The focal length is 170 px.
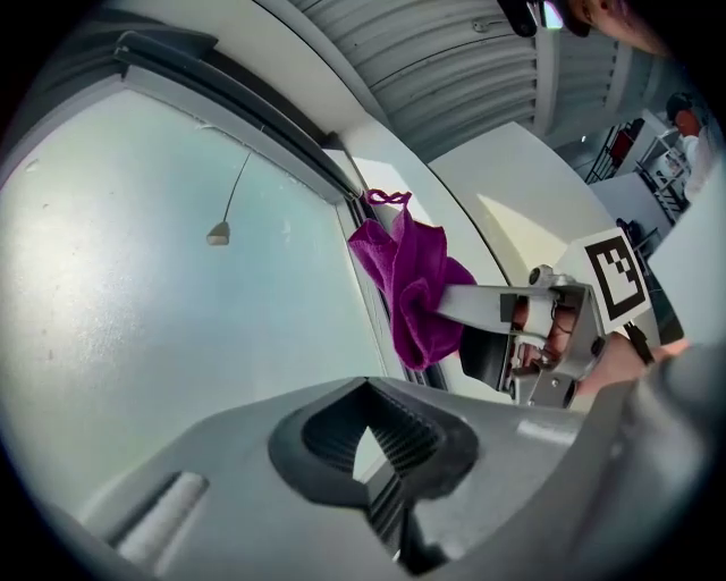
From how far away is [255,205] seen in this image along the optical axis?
275mm

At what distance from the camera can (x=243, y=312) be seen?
19.4cm

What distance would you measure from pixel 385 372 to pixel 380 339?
0.085m

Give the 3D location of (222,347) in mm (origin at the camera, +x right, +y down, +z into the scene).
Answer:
(-163, 63, 155)

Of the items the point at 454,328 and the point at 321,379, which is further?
the point at 321,379

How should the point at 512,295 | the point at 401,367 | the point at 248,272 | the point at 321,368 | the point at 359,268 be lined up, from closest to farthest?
the point at 512,295
the point at 248,272
the point at 321,368
the point at 401,367
the point at 359,268

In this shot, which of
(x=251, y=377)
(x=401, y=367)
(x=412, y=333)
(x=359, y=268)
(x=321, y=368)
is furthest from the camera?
(x=359, y=268)

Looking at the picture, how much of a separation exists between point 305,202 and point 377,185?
34.2cm

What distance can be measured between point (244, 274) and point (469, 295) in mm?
272

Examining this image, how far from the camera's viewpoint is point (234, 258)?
0.683ft

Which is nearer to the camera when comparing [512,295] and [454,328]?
[512,295]

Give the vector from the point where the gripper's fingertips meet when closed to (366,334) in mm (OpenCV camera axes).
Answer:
(-6, 52, 313)

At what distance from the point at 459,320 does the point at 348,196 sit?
0.580 meters

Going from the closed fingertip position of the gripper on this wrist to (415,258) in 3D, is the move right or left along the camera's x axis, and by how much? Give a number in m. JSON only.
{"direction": "right", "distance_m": 0.031}

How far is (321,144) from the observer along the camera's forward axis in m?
0.870

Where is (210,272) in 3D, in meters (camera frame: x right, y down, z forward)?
(-0.198, -0.025, 0.172)

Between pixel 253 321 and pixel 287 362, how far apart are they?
0.073 meters

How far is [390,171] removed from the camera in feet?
1.980

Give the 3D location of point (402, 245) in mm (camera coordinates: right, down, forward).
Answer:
(27, -36, 125)

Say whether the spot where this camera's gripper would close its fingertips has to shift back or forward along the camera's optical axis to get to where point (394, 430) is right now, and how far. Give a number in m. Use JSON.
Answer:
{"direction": "back", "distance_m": 0.032}

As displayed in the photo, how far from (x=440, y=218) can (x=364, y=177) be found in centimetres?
41.8

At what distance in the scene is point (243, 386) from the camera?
156mm

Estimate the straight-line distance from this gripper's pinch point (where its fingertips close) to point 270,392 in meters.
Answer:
0.161

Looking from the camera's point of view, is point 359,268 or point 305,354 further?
point 359,268

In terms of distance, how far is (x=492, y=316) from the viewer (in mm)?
102

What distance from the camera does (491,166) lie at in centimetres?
39.8

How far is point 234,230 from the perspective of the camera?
22.0 centimetres
